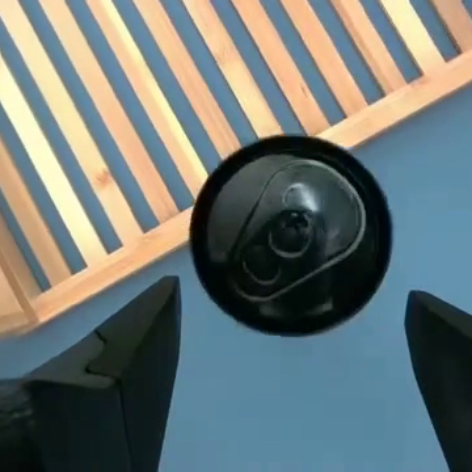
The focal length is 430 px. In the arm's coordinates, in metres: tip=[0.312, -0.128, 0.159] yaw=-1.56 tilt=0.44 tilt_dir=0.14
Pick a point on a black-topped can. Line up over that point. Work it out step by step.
Black-topped can: pixel (291, 236)
Where the gripper would land: (308, 307)
Gap right in the picture ≈ -0.004 m
Gap up in the picture ≈ 0.019 m
Picture right, in the arm's axes = (cos(yaw), sin(yaw)) = (cos(-1.56), sin(-1.56)) = (0.011, -1.000)
Picture up, in the arm's axes = (-sin(yaw), cos(yaw)) = (1.000, 0.011)
Move = gap right * picture right + gap up * picture up = -0.004 * (0.011, -1.000) + 0.019 * (1.000, 0.011) = (0.019, 0.004) m
Goal = tip + move = (0.312, -0.128) + (0.019, 0.004) = (0.331, -0.124) m
Distance to move = sqrt(0.019^2 + 0.004^2) = 0.019 m
Lined up to begin with (within 0.02 m)? 0.019 < 0.02, so yes
